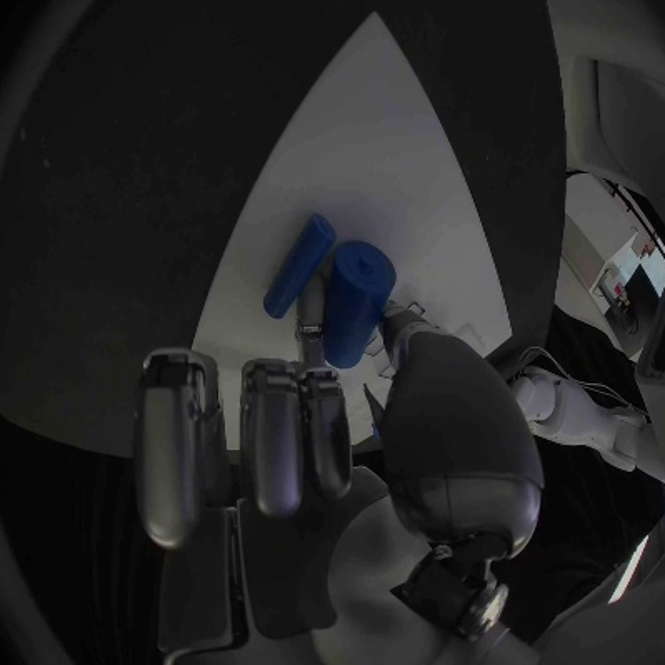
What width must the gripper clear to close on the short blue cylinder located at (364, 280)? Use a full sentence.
To grasp the short blue cylinder located at (364, 280), the gripper must open about 1.2 inches.

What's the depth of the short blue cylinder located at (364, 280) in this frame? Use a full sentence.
The short blue cylinder located at (364, 280) is at a depth of 4.3 inches.

